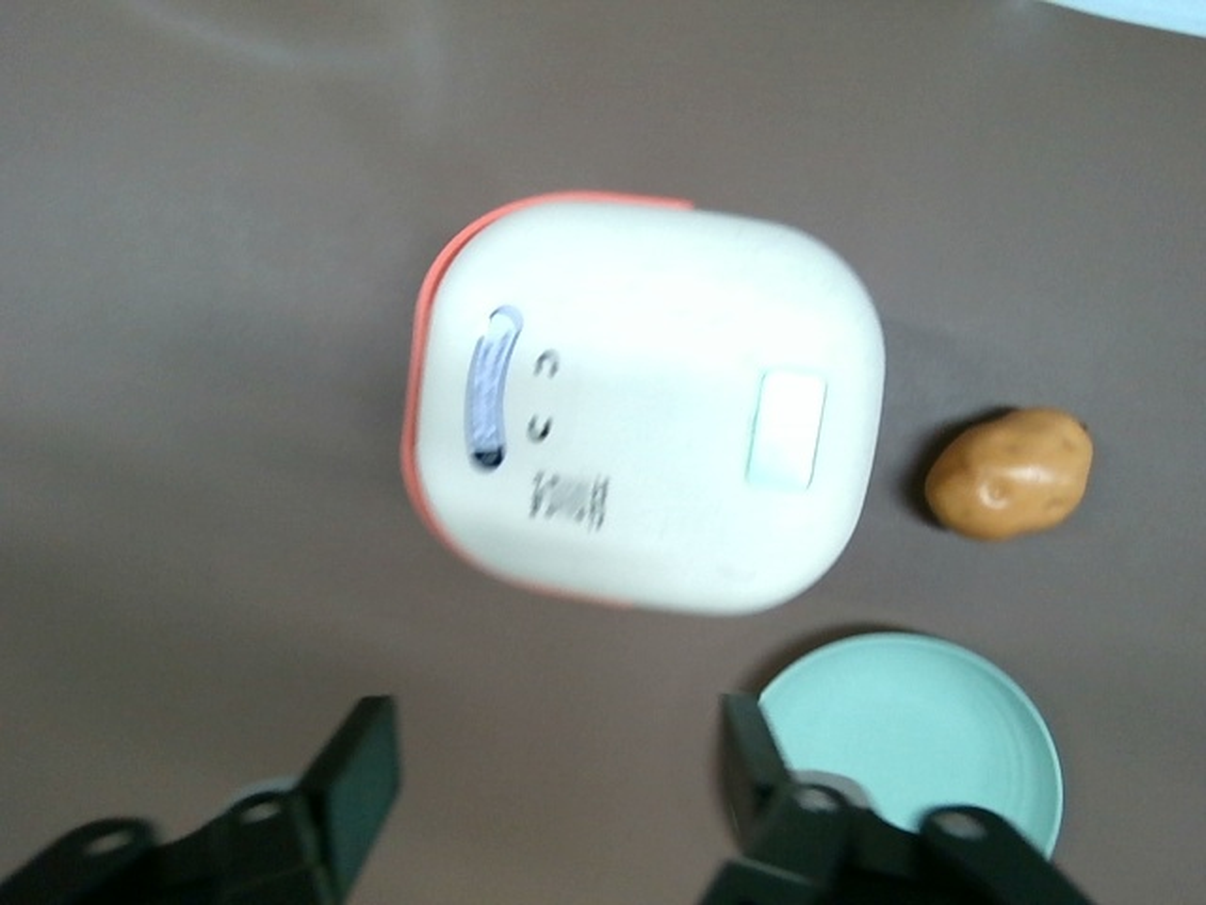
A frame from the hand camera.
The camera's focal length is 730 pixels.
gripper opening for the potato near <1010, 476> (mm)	90
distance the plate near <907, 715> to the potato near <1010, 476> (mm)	168
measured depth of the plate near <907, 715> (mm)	457
